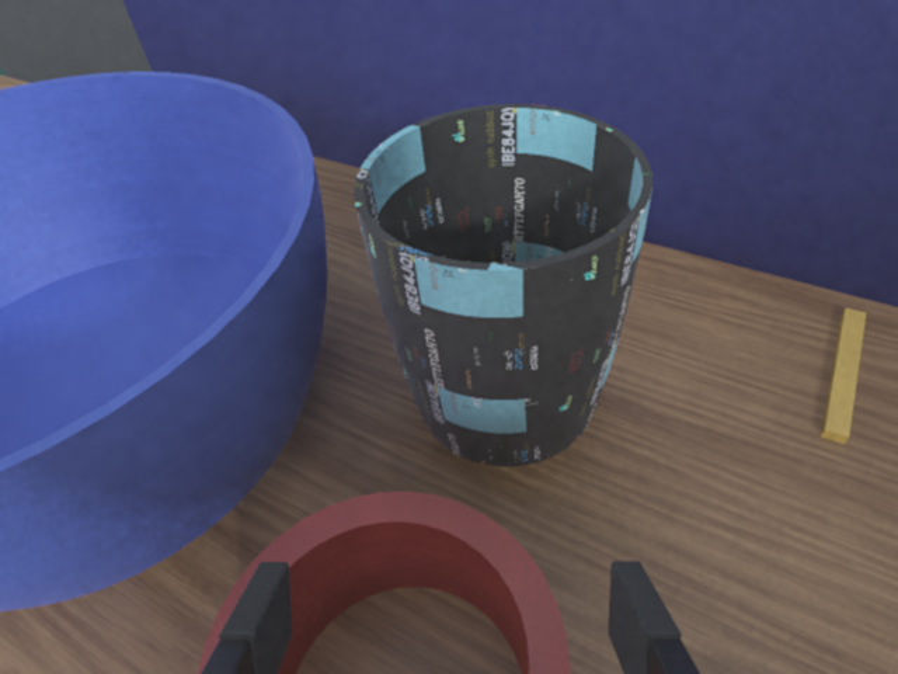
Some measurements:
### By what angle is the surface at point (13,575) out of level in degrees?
77

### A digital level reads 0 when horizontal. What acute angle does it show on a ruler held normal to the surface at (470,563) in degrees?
0

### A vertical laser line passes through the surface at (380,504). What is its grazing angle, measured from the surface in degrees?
90

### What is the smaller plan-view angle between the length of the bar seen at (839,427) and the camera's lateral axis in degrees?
62

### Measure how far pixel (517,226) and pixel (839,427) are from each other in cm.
15

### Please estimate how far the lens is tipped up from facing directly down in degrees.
44

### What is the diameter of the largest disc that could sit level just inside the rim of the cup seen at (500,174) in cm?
9

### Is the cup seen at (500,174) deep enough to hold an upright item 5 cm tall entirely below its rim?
yep

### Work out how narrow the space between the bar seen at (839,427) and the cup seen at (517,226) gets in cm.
9

